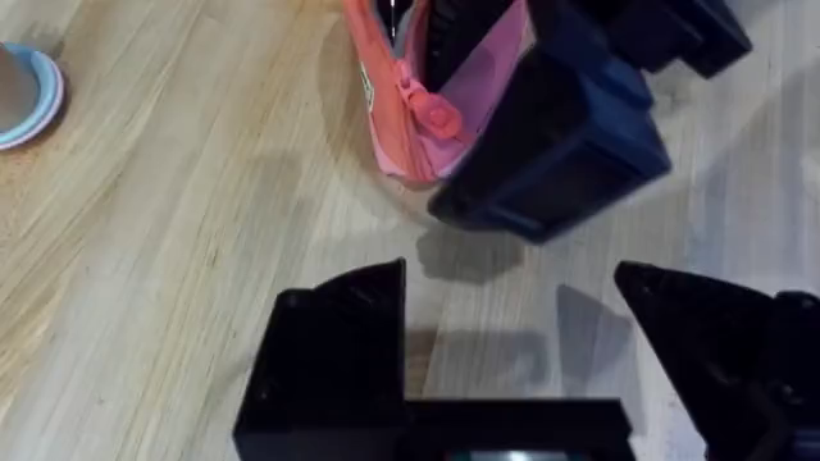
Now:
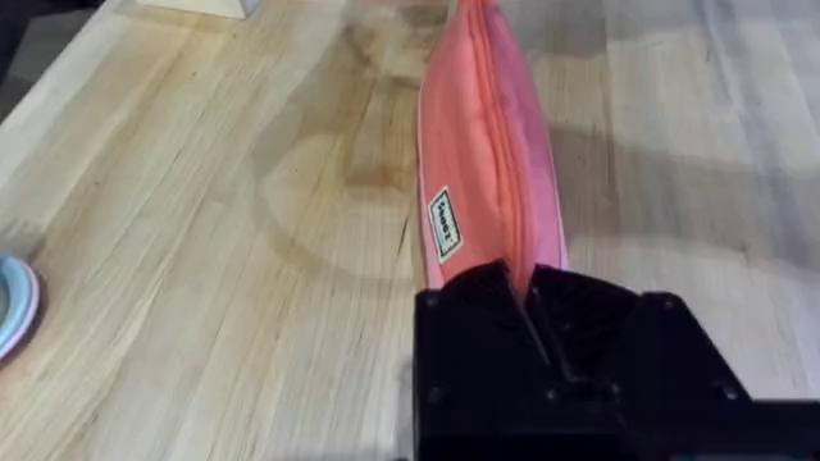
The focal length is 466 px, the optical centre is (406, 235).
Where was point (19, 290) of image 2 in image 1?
[47, 79]
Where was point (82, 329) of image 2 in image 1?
[101, 117]
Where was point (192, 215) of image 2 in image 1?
[189, 29]
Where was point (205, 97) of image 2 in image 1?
out of view
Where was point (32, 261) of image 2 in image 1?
[55, 59]
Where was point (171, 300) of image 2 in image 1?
[172, 99]
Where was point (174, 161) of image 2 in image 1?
out of view
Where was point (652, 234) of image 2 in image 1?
hidden
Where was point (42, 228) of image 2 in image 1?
[61, 31]
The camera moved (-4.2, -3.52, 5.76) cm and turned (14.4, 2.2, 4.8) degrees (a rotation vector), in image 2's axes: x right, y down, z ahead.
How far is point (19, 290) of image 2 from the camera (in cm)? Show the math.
In image 1: (47, 79)
Lens distortion: small
Corrected for the turn = (47, 79) rotated by (-14.4, -2.2, -4.8) degrees = (27, 229)
Shift in y = 229 - 290 = -61 px
Pixels from centre = 229 - 235 = -6 px
Depth = (focal length * move down - pixels from centre * move ahead) / shift = (466 * (-3.52) - (-6) * 5.76) / (-61) = (-1640.32 - (-34.56)) / (-61) = -1605.76 / (-61) = 26.3 cm
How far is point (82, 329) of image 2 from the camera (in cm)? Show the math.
In image 1: (101, 117)
Lens distortion: small
Corrected for the turn = (101, 117) rotated by (-14.4, -2.2, -4.8) degrees = (79, 261)
Shift in y = 261 - 329 = -68 px
Pixels from centre = 261 - 235 = 26 px
Depth = (focal length * move down - pixels from centre * move ahead) / shift = (466 * (-3.52) - 26 * 5.76) / (-68) = (-1640.32 - 149.76) / (-68) = -1790.08 / (-68) = 26.3 cm
